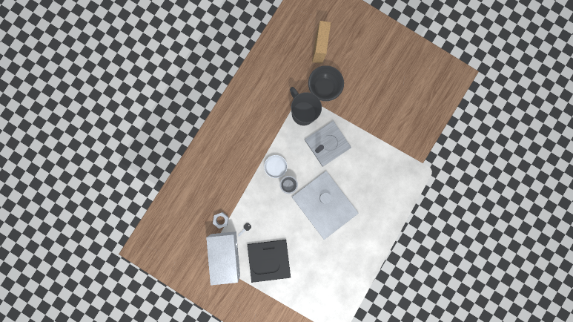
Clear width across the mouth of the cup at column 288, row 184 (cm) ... 4
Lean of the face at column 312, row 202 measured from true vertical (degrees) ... 90
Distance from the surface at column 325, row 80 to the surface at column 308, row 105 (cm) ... 9
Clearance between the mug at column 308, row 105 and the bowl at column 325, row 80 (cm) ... 1
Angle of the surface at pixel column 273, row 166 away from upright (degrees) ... 90
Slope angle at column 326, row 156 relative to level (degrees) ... 0
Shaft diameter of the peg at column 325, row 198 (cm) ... 3
